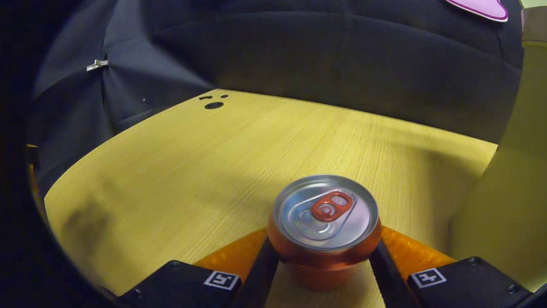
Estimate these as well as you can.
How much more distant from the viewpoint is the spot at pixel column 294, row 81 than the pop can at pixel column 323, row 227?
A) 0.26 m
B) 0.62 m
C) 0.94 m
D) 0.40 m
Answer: D
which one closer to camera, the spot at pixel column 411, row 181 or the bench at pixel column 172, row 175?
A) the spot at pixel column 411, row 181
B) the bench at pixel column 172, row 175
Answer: A
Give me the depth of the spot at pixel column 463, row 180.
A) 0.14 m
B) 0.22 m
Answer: B
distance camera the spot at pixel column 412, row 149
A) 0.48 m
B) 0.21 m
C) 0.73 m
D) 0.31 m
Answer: D
